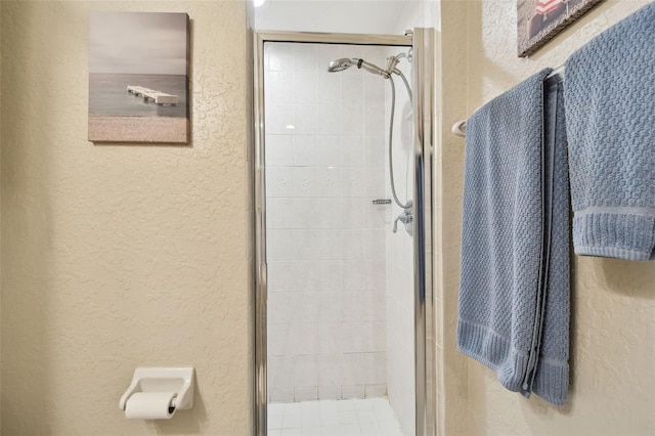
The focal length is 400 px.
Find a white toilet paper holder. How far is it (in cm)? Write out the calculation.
Pixel: (164, 385)
Edge pixels: (130, 384), (193, 385)
Apparent span = sqrt((193 - 130)**2 + (385 - 384)**2) = 63 px
Actual span ~ 18.3 cm
Distance from the camera = focal length * actual span / apparent span = 400 * 18.3 / 63 = 116.2 cm
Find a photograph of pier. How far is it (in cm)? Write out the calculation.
Pixel: (138, 78)
Edge pixels: (137, 12), (140, 142)
Apparent span = sqrt((140 - 137)**2 + (142 - 12)**2) = 130 px
Actual span ~ 36.7 cm
Distance from the camera = focal length * actual span / apparent span = 400 * 36.7 / 130 = 112.9 cm
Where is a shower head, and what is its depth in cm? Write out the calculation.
Pixel: (357, 62)
Edge pixels: (330, 62), (388, 73)
Apparent span = sqrt((388 - 330)**2 + (73 - 62)**2) = 59 px
Actual span ~ 20.7 cm
Distance from the camera = focal length * actual span / apparent span = 400 * 20.7 / 59 = 140.3 cm
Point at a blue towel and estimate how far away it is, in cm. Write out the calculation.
Pixel: (516, 241)
Edge pixels: (516, 87), (519, 391)
Apparent span = sqrt((519 - 516)**2 + (391 - 87)**2) = 304 px
Actual span ~ 65.4 cm
Distance from the camera = focal length * actual span / apparent span = 400 * 65.4 / 304 = 86.1 cm
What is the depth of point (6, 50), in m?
1.151
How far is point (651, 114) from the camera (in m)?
0.655
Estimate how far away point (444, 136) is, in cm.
120.8
